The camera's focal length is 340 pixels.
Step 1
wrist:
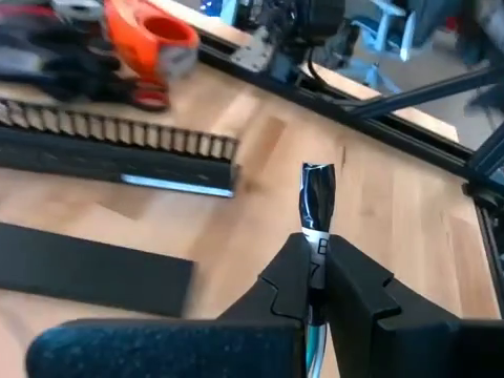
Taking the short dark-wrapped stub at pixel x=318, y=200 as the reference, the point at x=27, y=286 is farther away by one hundred sixty-two millimetres.
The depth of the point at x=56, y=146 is three hundred eighteen millimetres.
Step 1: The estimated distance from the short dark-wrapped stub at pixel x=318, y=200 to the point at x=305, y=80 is five hundred eleven millimetres.
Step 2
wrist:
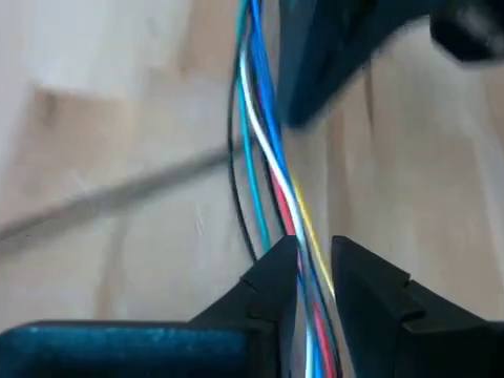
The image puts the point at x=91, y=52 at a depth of one hundred fifty-eight millimetres.
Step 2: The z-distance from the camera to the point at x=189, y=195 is one hundred thirty-nine millimetres.
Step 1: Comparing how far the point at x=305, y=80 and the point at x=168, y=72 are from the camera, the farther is the point at x=305, y=80.
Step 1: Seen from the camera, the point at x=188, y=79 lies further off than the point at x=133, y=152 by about one hundred ninety millimetres.
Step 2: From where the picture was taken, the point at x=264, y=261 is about eighty-four millimetres away.
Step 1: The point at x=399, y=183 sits four hundred seventy-five millimetres from the camera.
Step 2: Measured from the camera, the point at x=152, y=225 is one hundred thirty-two millimetres away.
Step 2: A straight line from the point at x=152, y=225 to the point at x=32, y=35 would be one hundred three millimetres long.
